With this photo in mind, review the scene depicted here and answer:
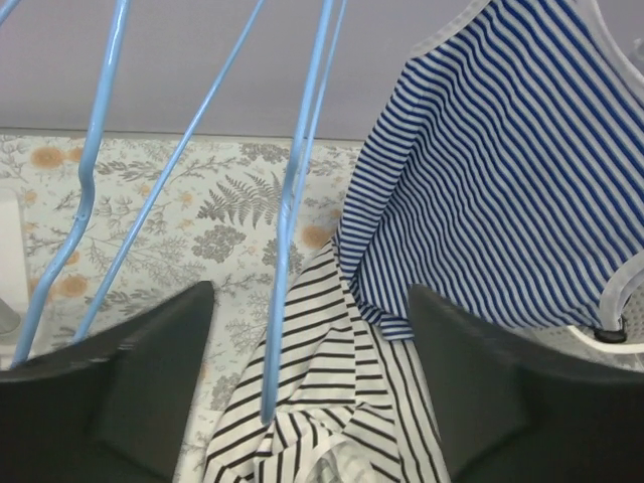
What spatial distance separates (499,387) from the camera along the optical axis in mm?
76

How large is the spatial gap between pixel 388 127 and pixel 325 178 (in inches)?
8.23

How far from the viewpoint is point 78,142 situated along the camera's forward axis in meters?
0.56

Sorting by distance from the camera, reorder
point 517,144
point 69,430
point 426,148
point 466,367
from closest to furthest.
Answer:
point 69,430
point 466,367
point 517,144
point 426,148

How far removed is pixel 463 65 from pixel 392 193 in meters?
0.18

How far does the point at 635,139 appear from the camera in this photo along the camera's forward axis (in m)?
0.31

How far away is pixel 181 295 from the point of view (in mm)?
127

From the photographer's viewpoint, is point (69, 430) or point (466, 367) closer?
point (69, 430)

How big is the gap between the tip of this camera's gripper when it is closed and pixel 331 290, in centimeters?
38.0

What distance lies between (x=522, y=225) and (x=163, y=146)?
502mm

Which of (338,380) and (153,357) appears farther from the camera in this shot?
(338,380)

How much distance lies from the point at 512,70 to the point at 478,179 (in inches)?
4.30

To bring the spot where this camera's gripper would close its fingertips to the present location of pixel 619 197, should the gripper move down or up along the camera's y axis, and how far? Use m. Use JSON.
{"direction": "up", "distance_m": 0.058}

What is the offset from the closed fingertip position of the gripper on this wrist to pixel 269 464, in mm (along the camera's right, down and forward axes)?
(-44, 202, 243)

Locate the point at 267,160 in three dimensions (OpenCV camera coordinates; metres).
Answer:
(-0.076, -0.136, 0.635)

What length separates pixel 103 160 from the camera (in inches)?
22.03

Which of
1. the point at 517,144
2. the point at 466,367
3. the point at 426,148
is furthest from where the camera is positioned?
the point at 426,148

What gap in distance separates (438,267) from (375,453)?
0.746ft

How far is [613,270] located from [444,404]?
331mm

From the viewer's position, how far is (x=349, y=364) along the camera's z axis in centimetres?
48.9

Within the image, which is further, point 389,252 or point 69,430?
point 389,252

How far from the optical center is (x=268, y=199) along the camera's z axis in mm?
599

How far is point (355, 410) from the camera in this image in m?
0.45

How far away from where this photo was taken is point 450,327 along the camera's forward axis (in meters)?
0.10

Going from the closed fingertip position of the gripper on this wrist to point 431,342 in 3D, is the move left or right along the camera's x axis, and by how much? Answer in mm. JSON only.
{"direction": "right", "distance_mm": 37}

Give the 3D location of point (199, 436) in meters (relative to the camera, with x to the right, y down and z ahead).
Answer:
(-0.124, 0.207, 0.425)

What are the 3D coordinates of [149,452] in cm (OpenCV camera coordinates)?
(-3.9, 4.9, 9.2)
